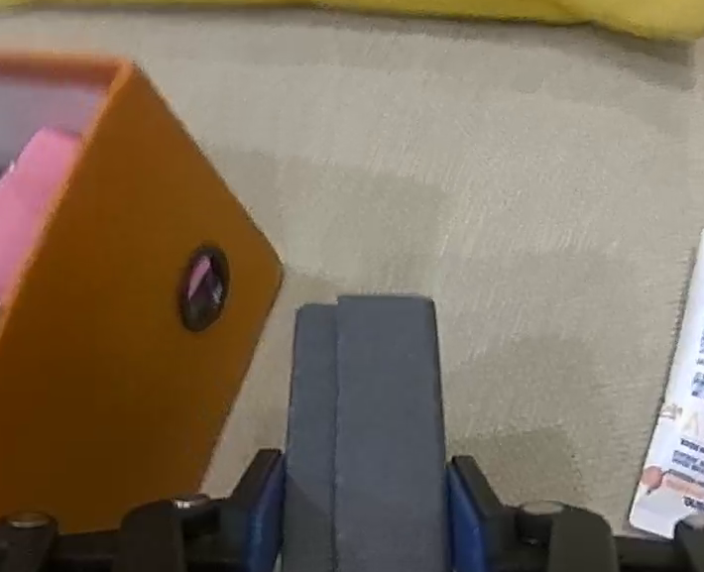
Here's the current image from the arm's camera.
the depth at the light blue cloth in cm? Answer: I'd need a view that shows the light blue cloth, and this one doesn't.
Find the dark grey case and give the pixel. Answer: x=373, y=422
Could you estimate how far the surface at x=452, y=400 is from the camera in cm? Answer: 26.0 cm
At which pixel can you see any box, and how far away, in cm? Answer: x=105, y=341, 19.2 cm
